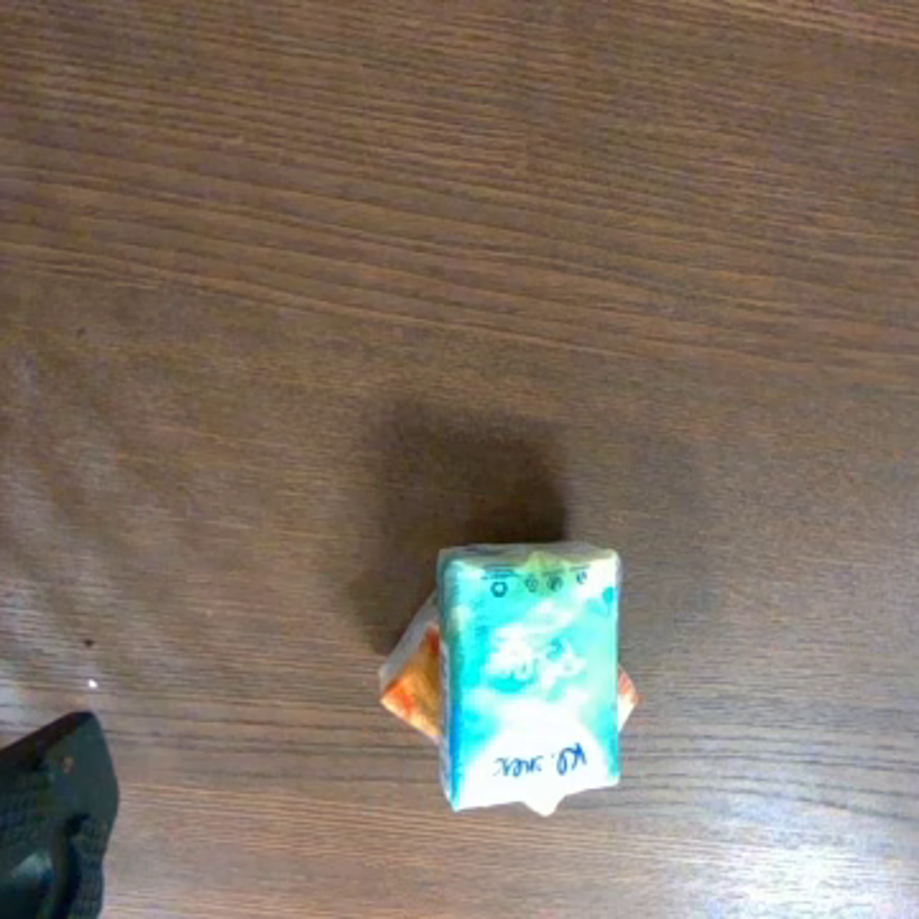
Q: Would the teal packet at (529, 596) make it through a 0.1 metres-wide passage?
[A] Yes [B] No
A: [A]
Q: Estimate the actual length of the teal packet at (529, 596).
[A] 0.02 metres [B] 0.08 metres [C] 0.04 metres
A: [B]
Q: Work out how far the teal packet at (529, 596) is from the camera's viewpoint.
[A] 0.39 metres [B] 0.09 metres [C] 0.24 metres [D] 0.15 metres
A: [C]
